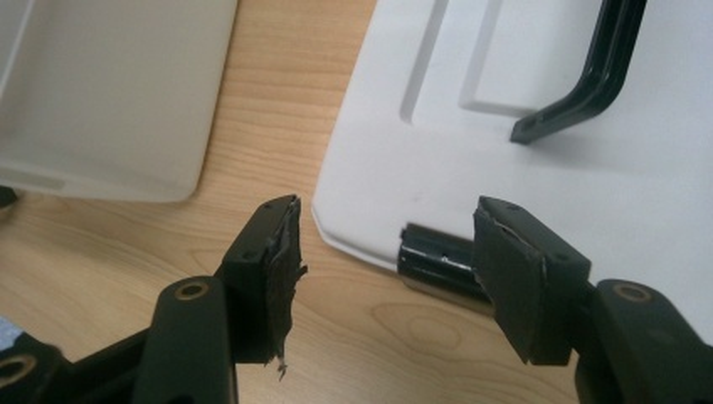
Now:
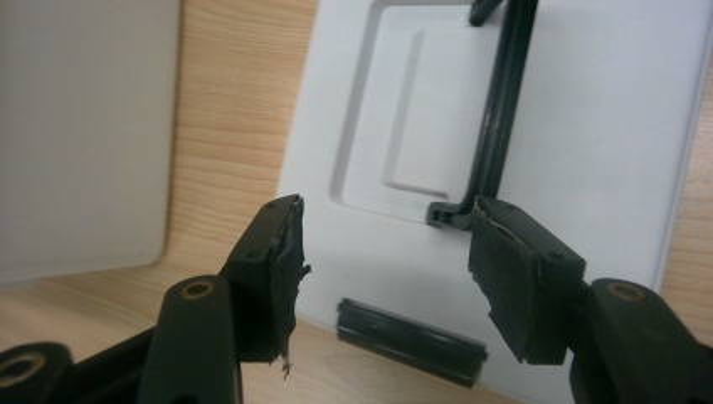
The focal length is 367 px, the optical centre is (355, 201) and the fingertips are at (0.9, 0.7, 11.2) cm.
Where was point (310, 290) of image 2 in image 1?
[368, 216]
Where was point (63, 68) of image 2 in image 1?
out of view
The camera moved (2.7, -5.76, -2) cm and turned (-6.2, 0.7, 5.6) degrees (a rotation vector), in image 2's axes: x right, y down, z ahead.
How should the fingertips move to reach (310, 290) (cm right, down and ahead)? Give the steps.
Same point in image 1: (368, 216)
Lens distortion: small
With the camera's turn undone = (368, 216) rotated by (6.2, -0.7, -5.6) degrees = (363, 175)
Shift in y = 175 - 290 = -115 px
Pixels from centre = 175 - 201 = -26 px
Depth = (focal length * move down - pixels from centre * move ahead) / shift = (367 * (-5.76) - (-26) * (-2)) / (-115) = (-2113.92 - 52) / (-115) = -2165.92 / (-115) = 18.8 cm
Right of the camera = (x - centre x) * depth / focal length = (310 - 355) * 18.8 / 367 = -2.3 cm
Down from the camera = (y - centre y) * depth / focal length = (290 - 201) * 18.8 / 367 = 4.6 cm
From the fingertips = (right, down, depth) - fingertips = (-2.3, 4.6, 18.8) - (0.9, 0.7, 11.2) = (-3.2, 3.9, 7.6) cm
Between the fingers? no
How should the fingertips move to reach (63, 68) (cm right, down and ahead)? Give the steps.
Same point in image 1: out of view, so can't triangulate
Estimated depth: about 19.5 cm
Right of the camera: about -15.7 cm
Down from the camera: about -7.2 cm
From the fingertips = (right, down, depth) - fingertips = (-15.7, -7.2, 19.5) - (0.9, 0.7, 11.2) = (-16.6, -7.9, 8.3) cm
Between the fingers? no
